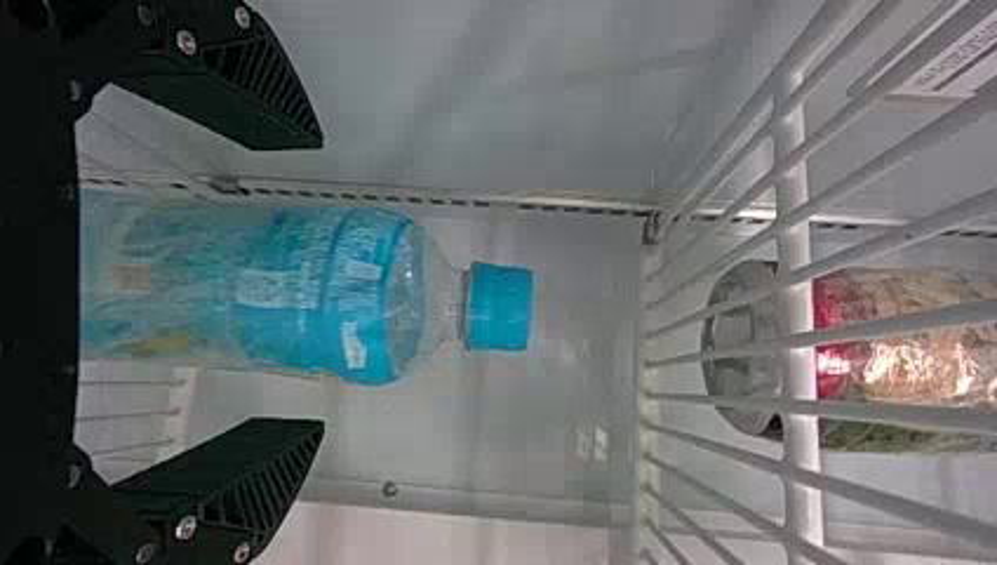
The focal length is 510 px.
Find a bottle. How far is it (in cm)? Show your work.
Location: (313, 290)
Edges: (300, 373), (310, 209)
Size in the image = √((310 - 300)² + (373 - 209)²) = 164 px
True size ≈ 5.4 cm
Distance from the camera = focal length · true size / size in the image = 510 · 5.4 / 164 = 16.8 cm
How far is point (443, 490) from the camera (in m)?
0.327
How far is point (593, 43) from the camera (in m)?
0.169
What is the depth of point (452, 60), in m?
0.183
